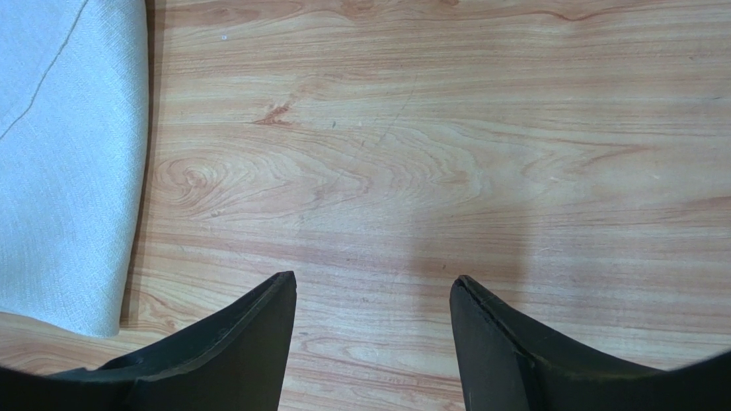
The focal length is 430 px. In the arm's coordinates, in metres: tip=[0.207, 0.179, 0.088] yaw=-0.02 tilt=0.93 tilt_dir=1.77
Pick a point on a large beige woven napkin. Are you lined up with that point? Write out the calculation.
Large beige woven napkin: pixel (50, 53)
Going straight down, the gripper lands at: (414, 271)
Gap right in the image ~ -0.249 m
Gap up in the image ~ 0.146 m
Image right, in the arm's axes = (cos(yaw), sin(yaw)) = (cos(-0.02), sin(-0.02)) = (1.000, -0.020)
Image up, in the arm's axes = (-sin(yaw), cos(yaw)) = (0.020, 1.000)
Move = gap right * image right + gap up * image up = -0.249 * (1.000, -0.020) + 0.146 * (0.020, 1.000) = (-0.246, 0.151) m
New position = tip + move = (0.207, 0.179) + (-0.246, 0.151) = (-0.039, 0.330) m
Distance to move = sqrt((-0.246)**2 + 0.151**2) = 0.289 m
Lined up (within 0.02 m)? 0.289 >= 0.02, so no
